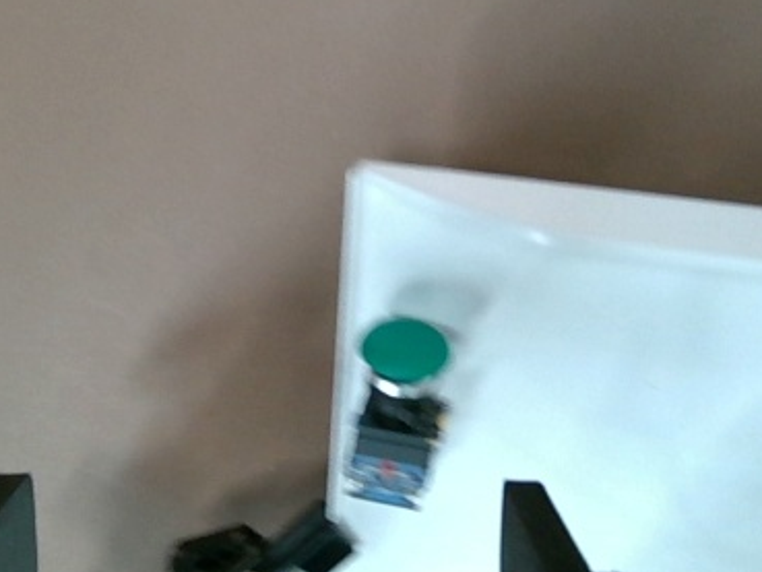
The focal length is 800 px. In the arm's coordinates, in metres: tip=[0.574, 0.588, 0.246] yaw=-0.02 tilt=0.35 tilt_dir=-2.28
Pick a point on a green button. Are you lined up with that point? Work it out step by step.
Green button: at (407, 352)
Where the gripper would land: (414, 142)
Gap right in the picture: about 0.009 m
Gap up in the picture: about -0.060 m
Picture right, in the arm's axes = (cos(yaw), sin(yaw)) = (cos(-0.02), sin(-0.02)) = (1.000, -0.020)
Picture up, in the arm's axes = (-sin(yaw), cos(yaw)) = (0.020, 1.000)
Move = gap right * picture right + gap up * picture up = 0.009 * (1.000, -0.020) + (-0.060) * (0.020, 1.000) = (0.008, -0.060) m
Target = tip + move = (0.574, 0.588) + (0.008, -0.060) = (0.582, 0.528) m
Distance to move = sqrt(0.008^2 + (-0.060)^2) = 0.061 m
Lined up (within 0.02 m)? 0.061 >= 0.02, so no
